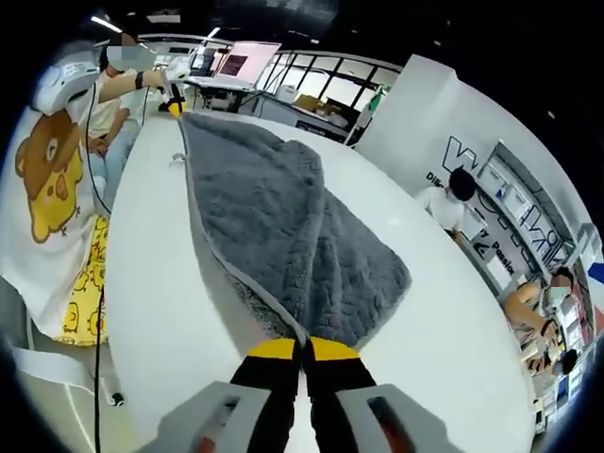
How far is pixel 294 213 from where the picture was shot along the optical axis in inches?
11.86

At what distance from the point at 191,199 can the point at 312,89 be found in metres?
5.616

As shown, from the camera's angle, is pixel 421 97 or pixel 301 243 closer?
pixel 301 243

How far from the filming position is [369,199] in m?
0.558

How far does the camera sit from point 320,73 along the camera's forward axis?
3.839 metres

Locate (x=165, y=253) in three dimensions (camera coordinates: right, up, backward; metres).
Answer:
(-0.141, -0.011, -0.168)

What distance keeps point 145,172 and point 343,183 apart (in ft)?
1.631

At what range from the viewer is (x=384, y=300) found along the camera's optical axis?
0.252 meters

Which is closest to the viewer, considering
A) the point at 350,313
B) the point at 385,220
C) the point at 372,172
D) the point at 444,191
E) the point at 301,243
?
the point at 350,313

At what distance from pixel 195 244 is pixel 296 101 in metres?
3.344

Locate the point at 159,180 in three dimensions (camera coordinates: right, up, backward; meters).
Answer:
(-0.219, 0.095, -0.234)

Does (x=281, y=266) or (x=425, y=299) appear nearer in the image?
(x=281, y=266)

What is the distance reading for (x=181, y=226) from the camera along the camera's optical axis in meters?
0.200

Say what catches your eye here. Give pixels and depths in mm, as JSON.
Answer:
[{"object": "lettered white wall", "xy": [453, 142], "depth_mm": 1980}]

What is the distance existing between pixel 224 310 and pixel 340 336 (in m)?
0.114

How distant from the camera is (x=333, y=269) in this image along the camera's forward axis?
9.43 inches

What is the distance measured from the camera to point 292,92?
245.5cm

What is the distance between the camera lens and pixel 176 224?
0.199 metres
